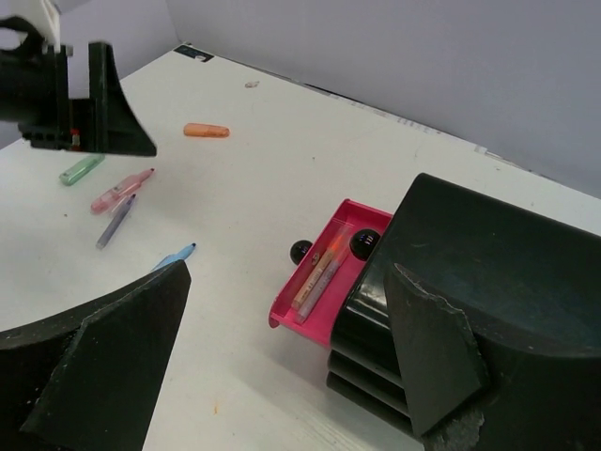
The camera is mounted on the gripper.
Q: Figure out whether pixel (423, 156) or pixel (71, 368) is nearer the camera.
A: Pixel (71, 368)
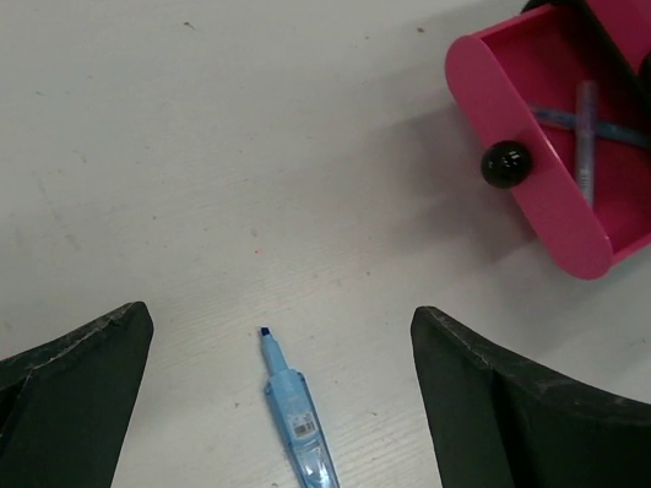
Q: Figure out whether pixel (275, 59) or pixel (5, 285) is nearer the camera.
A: Pixel (5, 285)
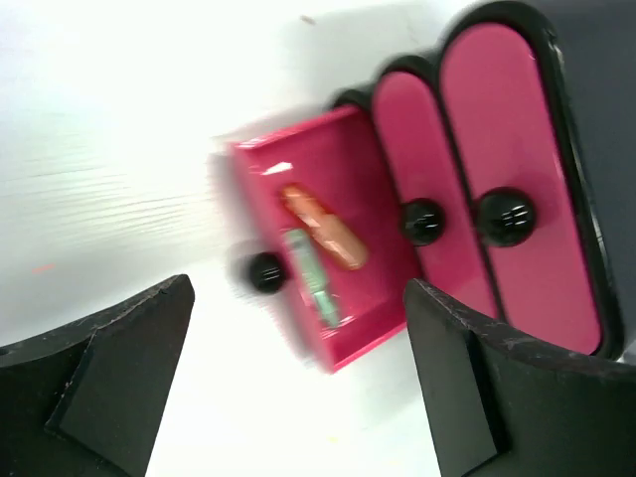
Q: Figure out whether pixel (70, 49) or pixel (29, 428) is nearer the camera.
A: Pixel (29, 428)
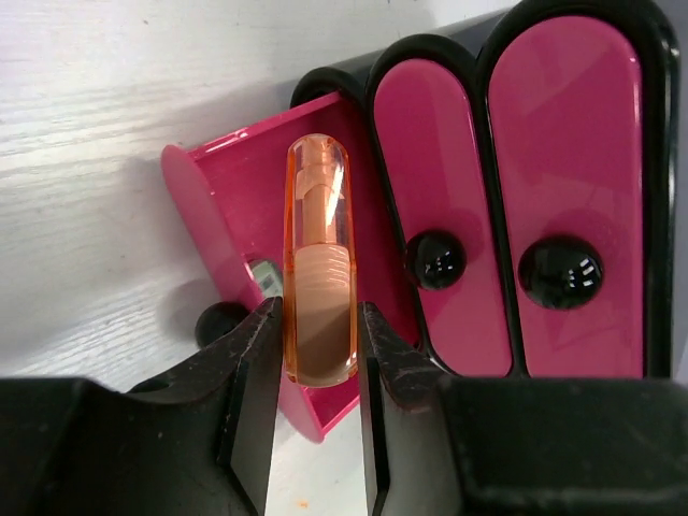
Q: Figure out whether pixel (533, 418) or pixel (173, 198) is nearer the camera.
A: Pixel (533, 418)
